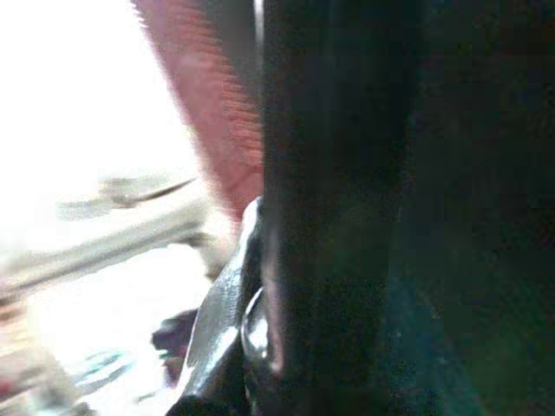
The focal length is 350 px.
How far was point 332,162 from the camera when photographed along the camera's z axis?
0.051 meters

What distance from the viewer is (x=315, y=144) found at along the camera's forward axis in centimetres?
5.1

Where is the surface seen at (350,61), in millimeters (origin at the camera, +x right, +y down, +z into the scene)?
(10, -20, 48)

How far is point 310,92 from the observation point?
49mm

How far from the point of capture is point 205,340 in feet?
0.201

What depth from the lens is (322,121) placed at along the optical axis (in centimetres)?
5.0

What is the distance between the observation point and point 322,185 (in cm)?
5.2

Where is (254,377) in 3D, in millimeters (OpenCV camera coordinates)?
(-4, 28, 56)

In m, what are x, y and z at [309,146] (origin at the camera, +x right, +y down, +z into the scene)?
(0.004, -0.009, 0.051)

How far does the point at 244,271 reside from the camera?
68 millimetres

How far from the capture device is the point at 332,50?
4.8 centimetres

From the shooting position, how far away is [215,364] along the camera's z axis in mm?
58
